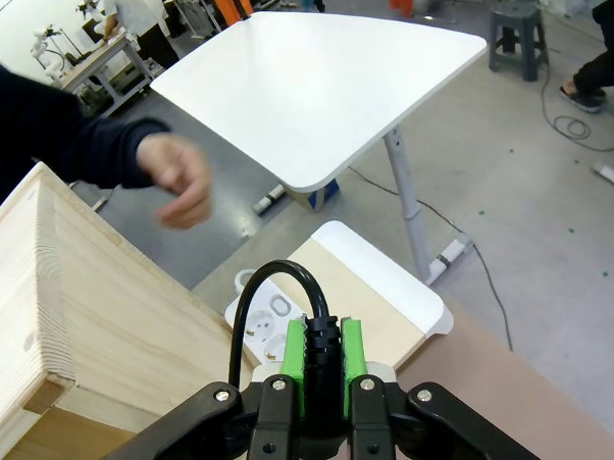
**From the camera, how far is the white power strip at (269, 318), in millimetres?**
around 392 millimetres

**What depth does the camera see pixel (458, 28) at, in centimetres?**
around 256.9 centimetres

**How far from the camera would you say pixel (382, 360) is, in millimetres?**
around 358 millimetres

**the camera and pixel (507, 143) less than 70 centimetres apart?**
nope

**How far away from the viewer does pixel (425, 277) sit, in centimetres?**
around 138.2 centimetres

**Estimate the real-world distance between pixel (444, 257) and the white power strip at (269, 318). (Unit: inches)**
around 46.3 inches

